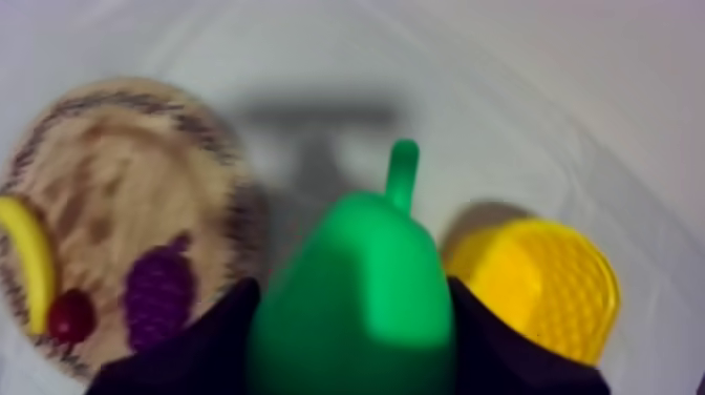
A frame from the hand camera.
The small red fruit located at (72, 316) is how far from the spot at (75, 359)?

About 0.067 meters.

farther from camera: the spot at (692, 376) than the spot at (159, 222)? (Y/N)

Y.

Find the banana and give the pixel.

(25, 257)

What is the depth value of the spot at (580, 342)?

About 0.364 meters.

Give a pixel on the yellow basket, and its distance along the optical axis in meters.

(547, 288), 0.425 meters

